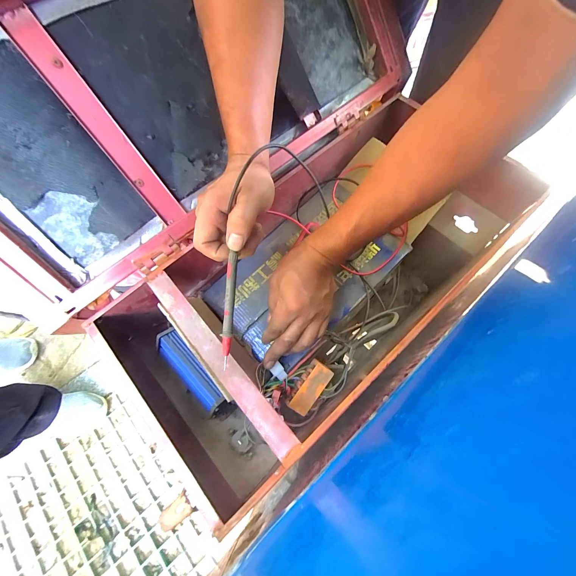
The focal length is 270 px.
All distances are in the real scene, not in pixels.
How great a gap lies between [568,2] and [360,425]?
12.91 inches

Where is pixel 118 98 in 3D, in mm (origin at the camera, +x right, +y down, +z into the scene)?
(-191, -213, 303)

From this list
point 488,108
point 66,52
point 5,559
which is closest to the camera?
point 488,108

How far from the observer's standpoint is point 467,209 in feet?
1.568

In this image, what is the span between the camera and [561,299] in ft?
1.316

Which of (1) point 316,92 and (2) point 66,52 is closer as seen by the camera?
(2) point 66,52

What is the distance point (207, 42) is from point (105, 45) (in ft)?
0.355

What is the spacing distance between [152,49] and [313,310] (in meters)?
0.352

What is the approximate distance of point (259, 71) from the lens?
302 mm

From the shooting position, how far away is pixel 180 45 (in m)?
0.317

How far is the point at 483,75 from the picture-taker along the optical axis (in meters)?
0.200

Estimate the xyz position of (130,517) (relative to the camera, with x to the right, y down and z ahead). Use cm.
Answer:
(-39.6, 57.9, 67.8)

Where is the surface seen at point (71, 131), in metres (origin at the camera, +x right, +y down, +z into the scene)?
(-0.233, -0.168, 0.289)

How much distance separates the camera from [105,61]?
11.50 inches

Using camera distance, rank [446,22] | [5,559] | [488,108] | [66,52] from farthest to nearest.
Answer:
[5,559] → [446,22] → [66,52] → [488,108]

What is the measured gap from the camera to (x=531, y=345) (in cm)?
41.9

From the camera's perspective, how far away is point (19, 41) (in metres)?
0.261

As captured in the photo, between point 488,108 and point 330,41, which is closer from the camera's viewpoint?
point 488,108

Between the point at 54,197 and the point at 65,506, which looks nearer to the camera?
the point at 54,197

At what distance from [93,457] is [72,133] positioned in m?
0.810

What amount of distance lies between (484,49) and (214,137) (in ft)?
0.932

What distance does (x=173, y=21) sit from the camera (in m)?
0.309

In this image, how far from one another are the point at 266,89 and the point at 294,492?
0.426 metres
